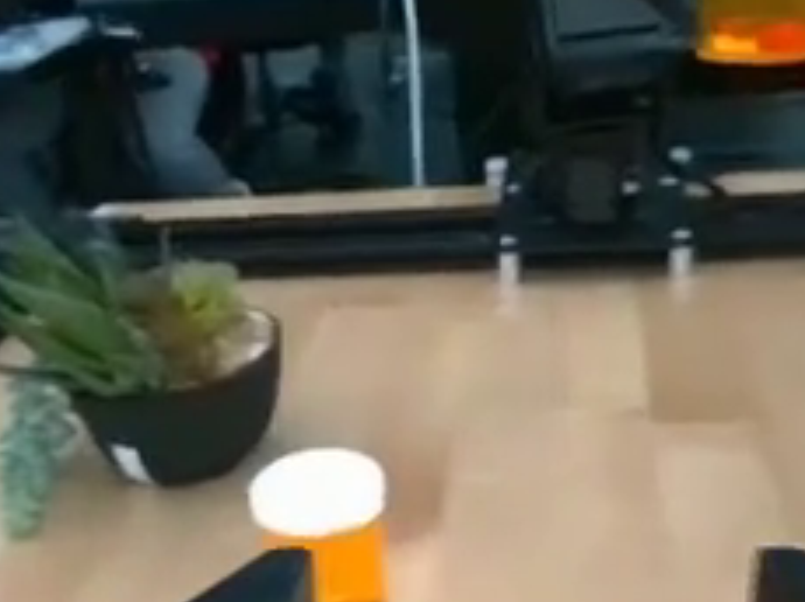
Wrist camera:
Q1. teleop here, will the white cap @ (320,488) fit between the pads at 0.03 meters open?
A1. Nope

